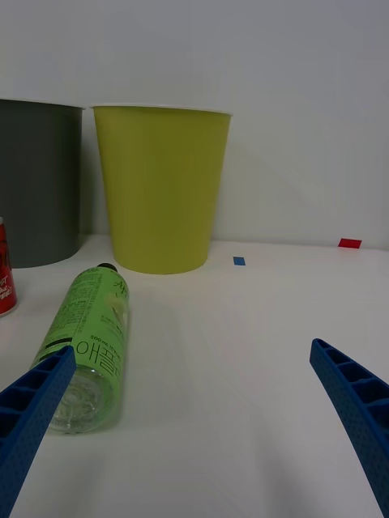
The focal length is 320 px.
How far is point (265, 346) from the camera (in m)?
0.333
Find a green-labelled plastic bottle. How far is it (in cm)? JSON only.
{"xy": [88, 339], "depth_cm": 22.4}
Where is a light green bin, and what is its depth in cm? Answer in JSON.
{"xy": [161, 186], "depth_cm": 42.1}
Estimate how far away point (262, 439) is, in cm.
22.9
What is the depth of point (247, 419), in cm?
24.5
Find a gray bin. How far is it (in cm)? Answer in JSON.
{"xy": [37, 181], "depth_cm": 43.6}
